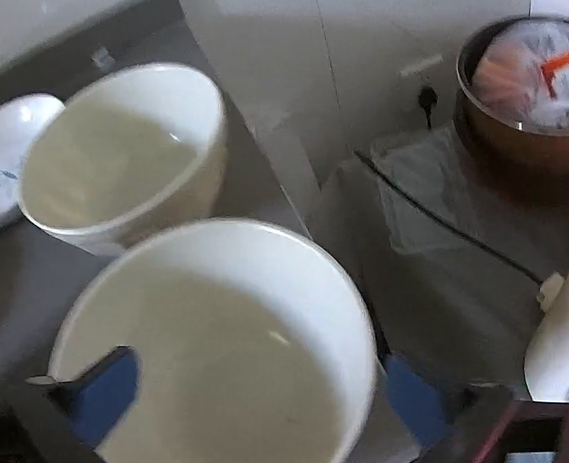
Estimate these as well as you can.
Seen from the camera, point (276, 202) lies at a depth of 34.8 cm.
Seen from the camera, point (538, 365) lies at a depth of 42.6 cm.
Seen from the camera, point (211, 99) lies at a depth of 31.8 cm.
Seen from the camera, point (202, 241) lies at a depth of 25.5 cm.
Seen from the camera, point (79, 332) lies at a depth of 23.5 cm.
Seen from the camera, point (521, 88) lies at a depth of 52.9 cm.
